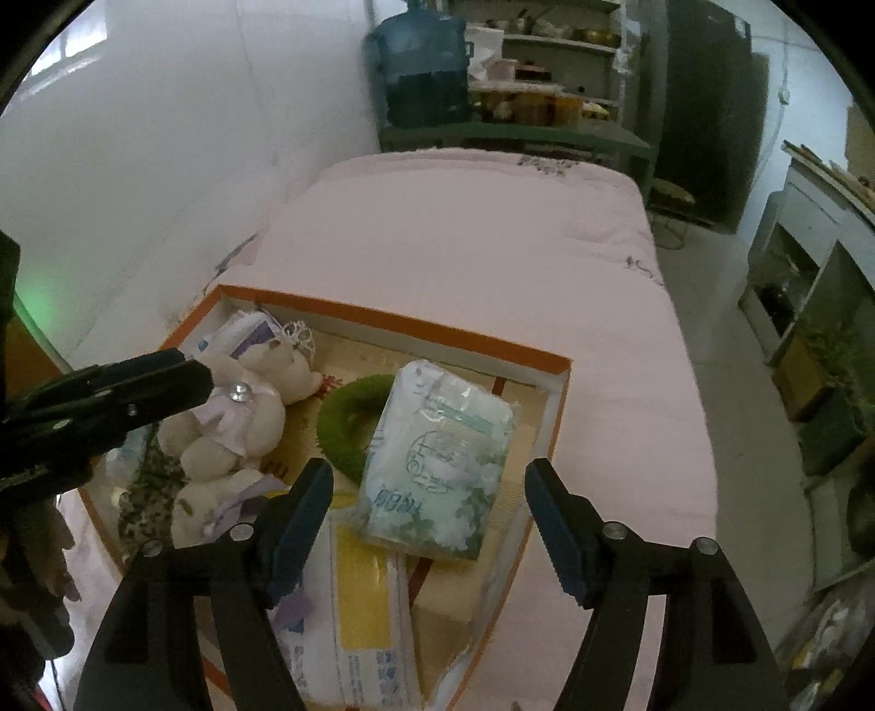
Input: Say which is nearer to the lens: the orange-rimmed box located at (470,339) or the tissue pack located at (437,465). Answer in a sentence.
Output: Out of the orange-rimmed box located at (470,339) and the tissue pack located at (437,465), closest to the camera is the tissue pack.
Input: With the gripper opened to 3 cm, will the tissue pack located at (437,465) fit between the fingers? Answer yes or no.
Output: No
